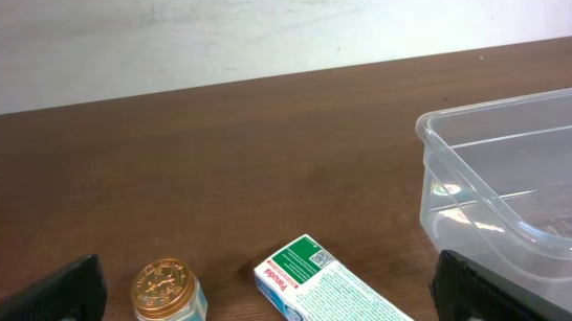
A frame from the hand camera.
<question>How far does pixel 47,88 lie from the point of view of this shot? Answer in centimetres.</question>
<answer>56.9 centimetres</answer>
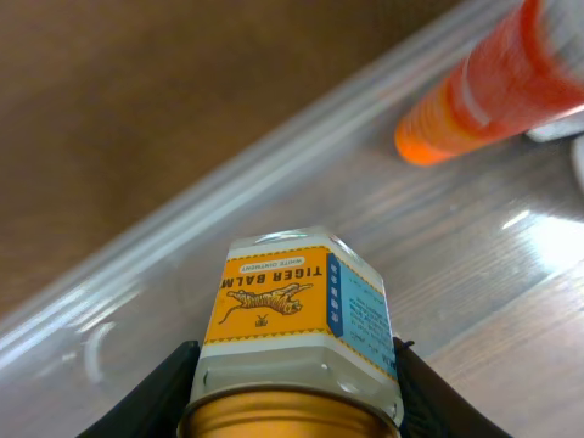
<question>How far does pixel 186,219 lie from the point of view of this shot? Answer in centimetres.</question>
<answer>19.7 centimetres</answer>
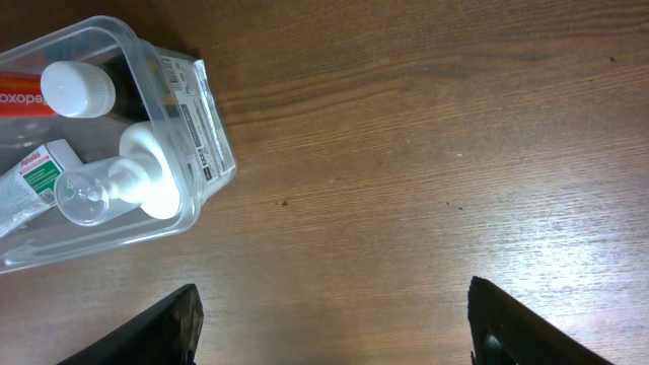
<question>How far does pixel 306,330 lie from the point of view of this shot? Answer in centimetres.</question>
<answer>33.5 centimetres</answer>
